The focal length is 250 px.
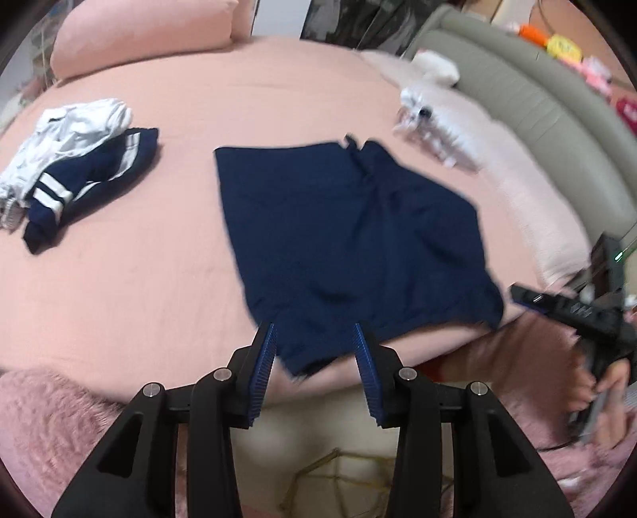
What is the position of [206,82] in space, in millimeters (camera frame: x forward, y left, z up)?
(374, 225, 386)

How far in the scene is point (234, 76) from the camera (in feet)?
1.344

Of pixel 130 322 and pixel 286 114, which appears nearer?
pixel 130 322

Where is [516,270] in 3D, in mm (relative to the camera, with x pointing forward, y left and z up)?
(331, -368, -9)

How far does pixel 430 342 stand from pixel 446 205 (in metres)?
0.209

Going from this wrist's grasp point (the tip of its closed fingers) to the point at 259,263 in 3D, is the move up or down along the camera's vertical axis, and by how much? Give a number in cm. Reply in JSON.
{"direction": "up", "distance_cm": 3.7}

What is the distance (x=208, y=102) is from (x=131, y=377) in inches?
16.73

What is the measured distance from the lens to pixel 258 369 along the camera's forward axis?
3.18 inches

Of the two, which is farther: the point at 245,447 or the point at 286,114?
the point at 245,447

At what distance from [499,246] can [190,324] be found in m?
0.473

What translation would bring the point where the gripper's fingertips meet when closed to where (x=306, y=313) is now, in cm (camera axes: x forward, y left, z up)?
(6.2, 0.5, -0.4)

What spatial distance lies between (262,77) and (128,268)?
1.659 ft

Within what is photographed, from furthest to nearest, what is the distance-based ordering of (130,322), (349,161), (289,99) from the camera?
(289,99)
(349,161)
(130,322)

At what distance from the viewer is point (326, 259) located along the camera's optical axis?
223mm

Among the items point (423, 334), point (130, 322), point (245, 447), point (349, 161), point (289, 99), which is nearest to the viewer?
point (130, 322)

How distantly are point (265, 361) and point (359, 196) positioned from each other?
0.231 m

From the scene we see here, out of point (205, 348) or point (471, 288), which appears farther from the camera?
point (471, 288)

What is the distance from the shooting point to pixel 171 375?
0.491 feet

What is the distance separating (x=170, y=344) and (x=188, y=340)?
16 mm

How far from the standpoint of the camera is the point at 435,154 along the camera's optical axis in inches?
16.50

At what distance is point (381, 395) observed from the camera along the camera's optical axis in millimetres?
68

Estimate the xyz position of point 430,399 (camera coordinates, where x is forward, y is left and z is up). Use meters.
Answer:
(0.061, -0.036, -0.041)

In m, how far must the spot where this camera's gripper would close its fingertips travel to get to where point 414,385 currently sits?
0.071

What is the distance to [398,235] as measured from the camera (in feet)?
0.854

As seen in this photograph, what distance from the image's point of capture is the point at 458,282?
0.252m

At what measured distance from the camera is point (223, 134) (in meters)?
0.294

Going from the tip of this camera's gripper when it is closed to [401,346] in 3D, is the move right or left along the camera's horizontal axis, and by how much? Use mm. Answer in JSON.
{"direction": "right", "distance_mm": 83}
